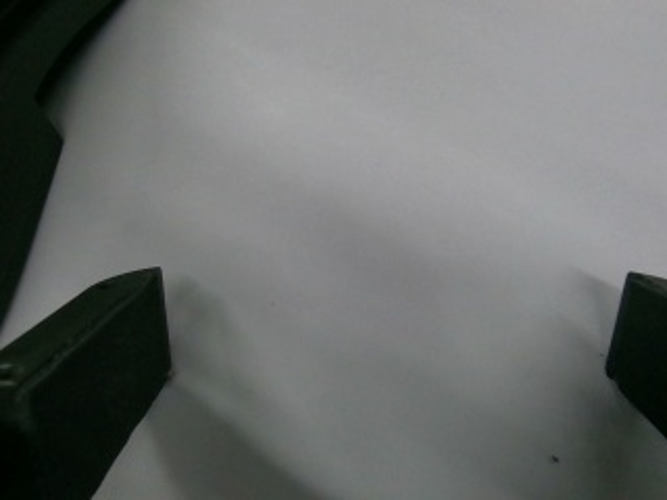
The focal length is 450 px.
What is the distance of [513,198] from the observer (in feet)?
0.446

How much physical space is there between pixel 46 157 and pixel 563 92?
6.29 inches

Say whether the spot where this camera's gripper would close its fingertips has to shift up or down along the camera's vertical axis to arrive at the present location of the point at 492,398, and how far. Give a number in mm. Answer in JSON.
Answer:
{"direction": "down", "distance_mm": 33}

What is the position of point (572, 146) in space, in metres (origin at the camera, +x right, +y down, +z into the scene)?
(0.075, -0.032, 0.140)

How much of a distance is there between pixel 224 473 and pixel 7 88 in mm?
123

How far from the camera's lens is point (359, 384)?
0.402 ft

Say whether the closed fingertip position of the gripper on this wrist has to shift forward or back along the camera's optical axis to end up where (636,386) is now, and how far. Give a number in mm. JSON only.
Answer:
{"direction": "back", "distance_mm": 26}

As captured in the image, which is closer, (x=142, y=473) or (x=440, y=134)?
(x=142, y=473)

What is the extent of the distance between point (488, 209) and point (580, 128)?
0.042 m

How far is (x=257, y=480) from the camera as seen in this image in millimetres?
117

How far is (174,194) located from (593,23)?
15.2cm

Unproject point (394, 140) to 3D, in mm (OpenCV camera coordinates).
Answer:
(19, -35, 143)

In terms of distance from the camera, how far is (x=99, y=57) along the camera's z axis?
6.07 inches

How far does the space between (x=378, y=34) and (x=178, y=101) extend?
7.1 centimetres

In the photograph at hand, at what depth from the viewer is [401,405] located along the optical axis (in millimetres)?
120

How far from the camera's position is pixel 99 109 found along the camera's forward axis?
0.494ft

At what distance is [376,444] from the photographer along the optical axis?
11.8 centimetres

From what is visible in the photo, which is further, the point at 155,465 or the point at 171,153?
the point at 171,153

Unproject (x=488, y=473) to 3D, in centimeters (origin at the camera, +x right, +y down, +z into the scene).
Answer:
(4.0, 5.7, 11.5)

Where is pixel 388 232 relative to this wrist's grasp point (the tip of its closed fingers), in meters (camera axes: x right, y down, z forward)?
(0.006, -0.012, 0.022)

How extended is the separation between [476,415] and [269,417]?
55 millimetres

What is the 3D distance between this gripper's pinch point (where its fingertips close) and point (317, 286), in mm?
24

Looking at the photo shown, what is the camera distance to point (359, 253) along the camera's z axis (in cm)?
13.3

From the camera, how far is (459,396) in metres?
0.120
